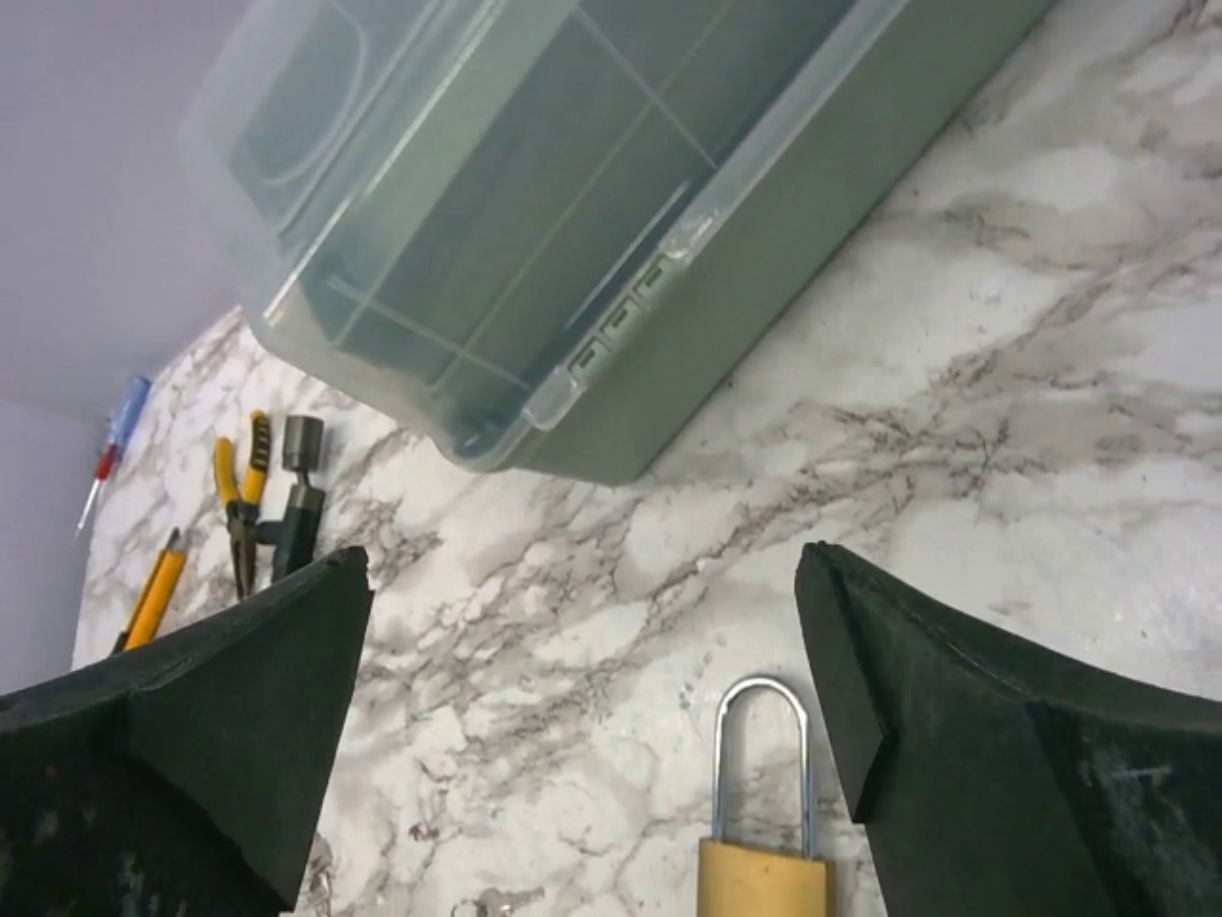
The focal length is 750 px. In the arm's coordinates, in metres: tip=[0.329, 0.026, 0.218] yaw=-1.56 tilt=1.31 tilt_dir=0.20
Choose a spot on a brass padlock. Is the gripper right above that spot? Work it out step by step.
Brass padlock: at (745, 879)
Spot straight below the gripper: (896, 659)
Gap right in the image ≈ -0.068 m
Gap up in the image ≈ -0.082 m
Image right, in the arm's axes = (cos(yaw), sin(yaw)) = (cos(-1.56), sin(-1.56)) = (0.011, -1.000)
Image up, in the arm's axes = (-sin(yaw), cos(yaw)) = (1.000, 0.011)
Move = gap right · image right + gap up · image up = -0.068 · (0.011, -1.000) + (-0.082) · (1.000, 0.011) = (-0.083, 0.067) m
New position = tip + move = (0.329, 0.026) + (-0.083, 0.067) = (0.246, 0.093) m
Length of the move = √((-0.083)² + 0.067²) = 0.107 m
Lined up (within 0.02 m)? 0.107 ≥ 0.02, so no
